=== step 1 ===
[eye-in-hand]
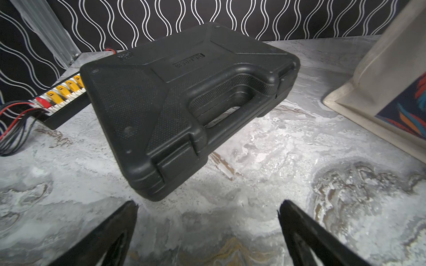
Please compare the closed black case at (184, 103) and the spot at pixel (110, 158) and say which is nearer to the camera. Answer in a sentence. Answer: That's the closed black case at (184, 103).
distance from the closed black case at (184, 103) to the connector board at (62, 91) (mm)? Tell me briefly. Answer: ~218 millimetres
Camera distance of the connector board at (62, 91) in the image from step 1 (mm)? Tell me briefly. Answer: About 225 millimetres.
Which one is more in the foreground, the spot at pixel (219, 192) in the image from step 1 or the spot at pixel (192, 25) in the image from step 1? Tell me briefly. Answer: the spot at pixel (219, 192) in the image from step 1
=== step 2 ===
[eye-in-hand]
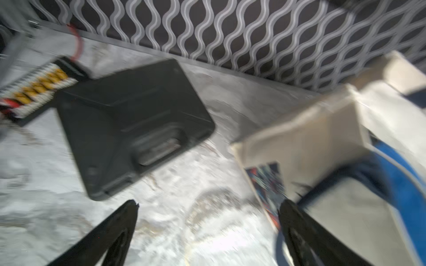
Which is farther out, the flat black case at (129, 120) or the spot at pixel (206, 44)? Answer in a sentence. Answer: My answer is the spot at pixel (206, 44).
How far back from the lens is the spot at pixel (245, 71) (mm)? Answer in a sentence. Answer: It's about 482 millimetres away.
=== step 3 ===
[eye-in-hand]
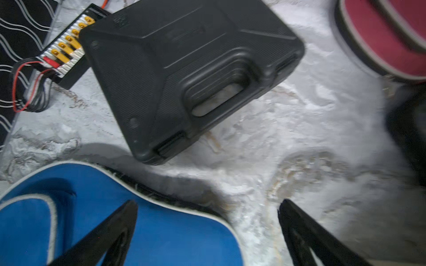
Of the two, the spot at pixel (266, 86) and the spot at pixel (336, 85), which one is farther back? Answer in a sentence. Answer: I think the spot at pixel (336, 85).
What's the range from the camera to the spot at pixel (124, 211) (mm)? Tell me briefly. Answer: Somewhere near 84 millimetres.
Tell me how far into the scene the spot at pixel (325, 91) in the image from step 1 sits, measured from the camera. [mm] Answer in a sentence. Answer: I'd say 251 millimetres.
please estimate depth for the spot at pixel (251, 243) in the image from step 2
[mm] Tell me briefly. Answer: Around 297 millimetres.
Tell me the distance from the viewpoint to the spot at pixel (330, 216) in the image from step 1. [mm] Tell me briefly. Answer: Maybe 137 millimetres.
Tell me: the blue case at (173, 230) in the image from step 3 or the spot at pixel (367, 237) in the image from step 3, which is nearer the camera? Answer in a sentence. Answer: The blue case at (173, 230) in the image from step 3 is nearer.
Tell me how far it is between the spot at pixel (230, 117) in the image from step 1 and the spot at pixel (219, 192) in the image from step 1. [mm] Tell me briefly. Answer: About 73 millimetres, straight-line.
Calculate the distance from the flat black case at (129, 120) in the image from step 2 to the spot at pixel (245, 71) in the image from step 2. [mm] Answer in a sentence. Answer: I'd say 376 millimetres.
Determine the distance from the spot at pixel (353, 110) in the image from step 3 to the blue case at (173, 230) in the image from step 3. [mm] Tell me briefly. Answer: Roughly 281 millimetres in a straight line.
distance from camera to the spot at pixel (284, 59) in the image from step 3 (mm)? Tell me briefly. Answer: Maybe 167 millimetres.
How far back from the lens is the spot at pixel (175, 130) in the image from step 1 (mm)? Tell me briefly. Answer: Depth: 120 millimetres.
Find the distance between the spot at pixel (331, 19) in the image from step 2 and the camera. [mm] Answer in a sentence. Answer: It's about 335 millimetres away.
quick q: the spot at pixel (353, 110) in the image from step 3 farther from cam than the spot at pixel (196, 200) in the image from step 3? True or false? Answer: True.
